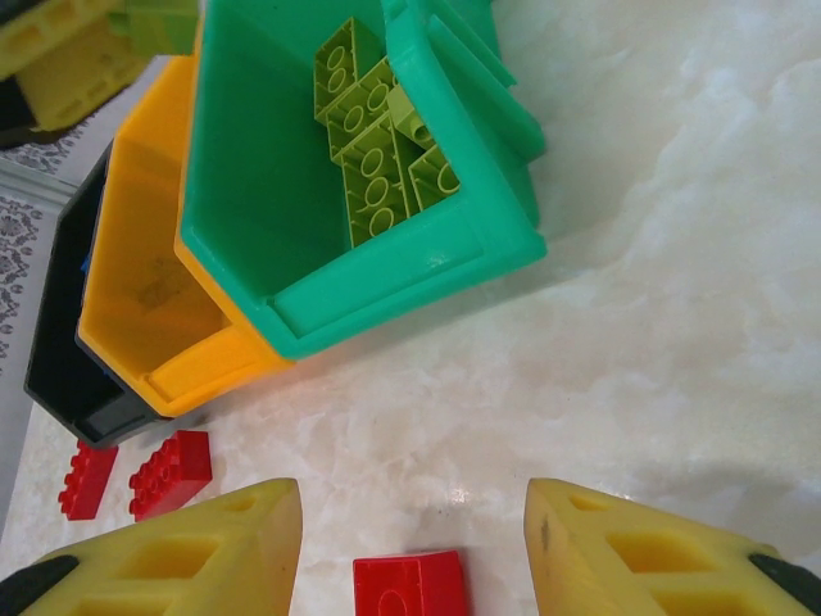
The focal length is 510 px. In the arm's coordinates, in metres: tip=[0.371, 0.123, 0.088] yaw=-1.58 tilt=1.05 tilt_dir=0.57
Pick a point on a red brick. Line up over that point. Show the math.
Red brick: at (411, 587)
Going straight down, the gripper lands at: (596, 501)
Error right in the image ≈ -0.053 m
Error up in the image ≈ -0.024 m
Image right, in the arm's axes = (cos(yaw), sin(yaw)) = (cos(-1.58), sin(-1.58)) = (-0.009, -1.000)
Image up, in the arm's axes = (-sin(yaw), cos(yaw)) = (1.000, -0.009)
Move = error right · image right + error up · image up = -0.053 · (-0.009, -1.000) + (-0.024) · (1.000, -0.009) = (-0.024, 0.053) m
New position = tip + move = (0.371, 0.123) + (-0.024, 0.053) = (0.347, 0.176) m
Length of the move = √((-0.024)² + 0.053²) = 0.058 m
Lined up to begin with (within 0.02 m)? 0.058 ≥ 0.02, so no
